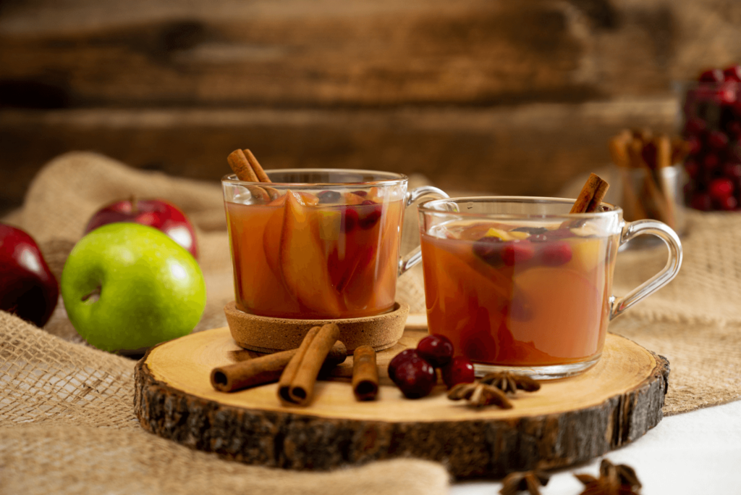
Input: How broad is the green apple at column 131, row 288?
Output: about 7.1 centimeters
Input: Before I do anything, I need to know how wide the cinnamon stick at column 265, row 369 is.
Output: about 1.2 centimeters
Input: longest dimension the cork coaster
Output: about 8.4 centimeters
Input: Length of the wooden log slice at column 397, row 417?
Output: about 22.1 centimeters
